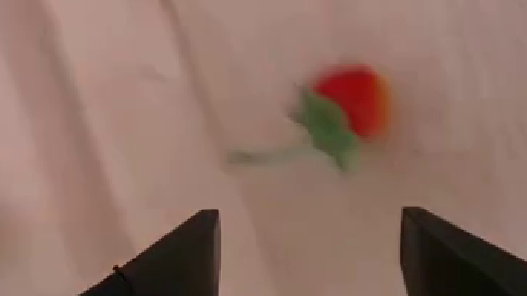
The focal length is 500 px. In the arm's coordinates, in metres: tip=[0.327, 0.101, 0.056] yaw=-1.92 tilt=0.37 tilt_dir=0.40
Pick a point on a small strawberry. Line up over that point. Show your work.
Small strawberry: pixel (348, 103)
Where the gripper would land: (338, 183)
Gap right in the picture ~ 0.004 m
Gap up in the picture ~ 0.027 m
Picture right, in the arm's axes = (cos(yaw), sin(yaw)) = (cos(-1.92), sin(-1.92)) = (-0.342, -0.940)
Picture up, in the arm's axes = (-sin(yaw), cos(yaw)) = (0.940, -0.342)
Move = gap right * picture right + gap up * picture up = 0.004 * (-0.342, -0.940) + 0.027 * (0.940, -0.342) = (0.024, -0.013) m
Goal = tip + move = (0.327, 0.101) + (0.024, -0.013) = (0.351, 0.088) m
Distance to move = sqrt(0.024**2 + (-0.013)**2) = 0.027 m
Lined up before moving (within 0.02 m)? 0.027 >= 0.02, so no
